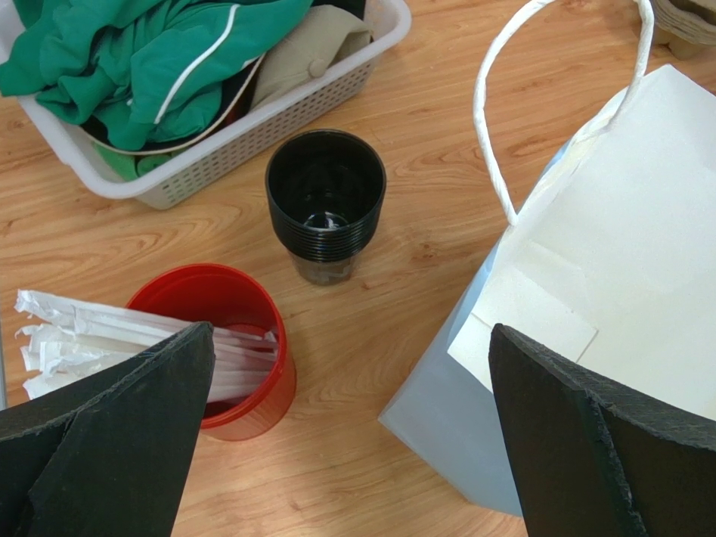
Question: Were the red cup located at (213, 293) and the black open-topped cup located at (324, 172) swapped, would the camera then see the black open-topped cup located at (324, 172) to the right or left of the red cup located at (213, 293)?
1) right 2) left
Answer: 2

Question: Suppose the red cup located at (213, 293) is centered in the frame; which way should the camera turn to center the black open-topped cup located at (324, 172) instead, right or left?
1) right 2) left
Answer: 1

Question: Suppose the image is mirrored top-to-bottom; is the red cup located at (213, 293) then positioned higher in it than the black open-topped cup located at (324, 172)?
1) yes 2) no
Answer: 1

